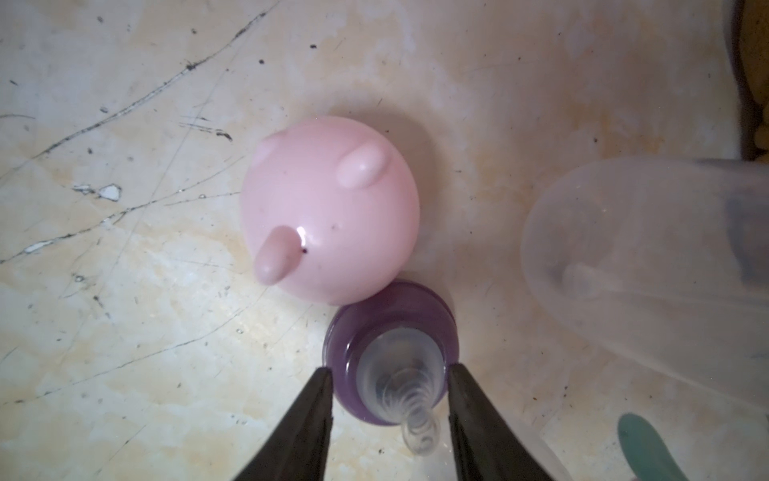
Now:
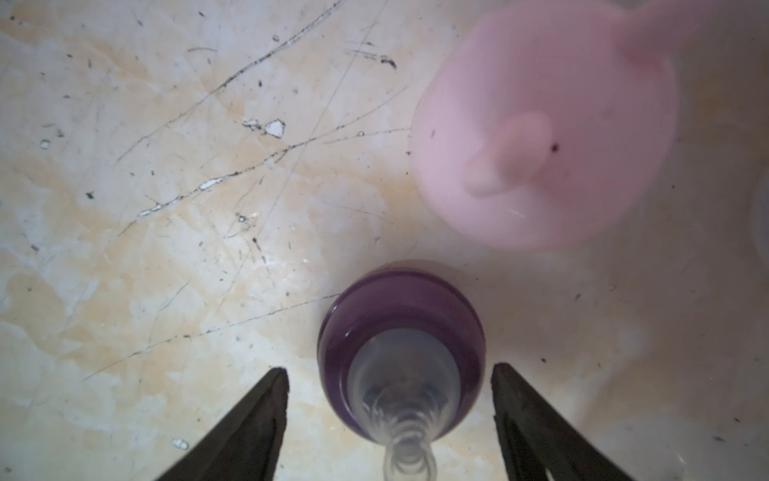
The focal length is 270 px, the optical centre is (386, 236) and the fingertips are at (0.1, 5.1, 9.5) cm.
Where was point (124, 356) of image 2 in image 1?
out of view
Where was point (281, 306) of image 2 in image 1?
[132, 358]
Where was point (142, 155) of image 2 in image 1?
out of view
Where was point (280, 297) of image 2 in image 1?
[130, 349]
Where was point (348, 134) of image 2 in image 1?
[189, 196]
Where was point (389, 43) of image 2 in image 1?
[223, 119]
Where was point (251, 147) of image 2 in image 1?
[84, 210]
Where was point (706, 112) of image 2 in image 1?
[488, 178]
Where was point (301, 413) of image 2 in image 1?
[163, 457]
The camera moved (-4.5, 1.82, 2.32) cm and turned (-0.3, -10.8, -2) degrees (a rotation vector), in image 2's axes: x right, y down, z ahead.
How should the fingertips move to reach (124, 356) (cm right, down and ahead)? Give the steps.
In image 1: out of view, so can't triangulate
Depth: about 11.9 cm
Right of the camera: about -11.7 cm
Down from the camera: about 5.0 cm
Offset = (right, down, depth) - fingertips = (-11.7, 5.0, 11.9) - (0.1, 5.1, 9.5) = (-11.8, -0.1, 2.4) cm
Between the fingers? no
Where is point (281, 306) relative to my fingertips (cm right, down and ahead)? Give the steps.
In image 1: (132, 358)
Lens distortion: small
Without the rotation = (132, 358) rotated by (0.3, 10.8, 2) degrees = (211, 333)
Disparity in x = 211 - 281 = -70 px
Pixels from centre = 211 - 386 = -175 px
Depth = (focal length * move right - pixels from centre * move ahead) / disparity = (270 * (-4.5) - (-175) * 2.32) / (-70) = (-1215 - (-406)) / (-70) = -809 / (-70) = 11.6 cm
Right of the camera: about -4.6 cm
Down from the camera: about 2.8 cm
Offset = (right, down, depth) - fingertips = (-4.6, 2.8, 11.6) - (0.1, 5.1, 9.5) = (-4.7, -2.3, 2.1) cm
Between the fingers? no
